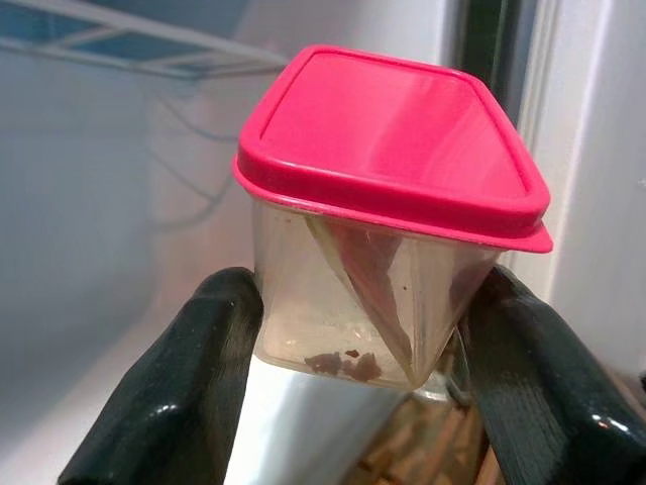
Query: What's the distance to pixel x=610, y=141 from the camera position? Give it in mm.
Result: 204 mm.
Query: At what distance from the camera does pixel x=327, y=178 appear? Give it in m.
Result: 0.070 m.
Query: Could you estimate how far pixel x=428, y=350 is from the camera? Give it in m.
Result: 0.099 m.
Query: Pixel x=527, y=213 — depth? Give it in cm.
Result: 6.9 cm.
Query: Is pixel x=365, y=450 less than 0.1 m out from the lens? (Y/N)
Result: N.
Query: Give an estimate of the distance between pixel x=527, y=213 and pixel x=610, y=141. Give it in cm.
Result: 17.9 cm.
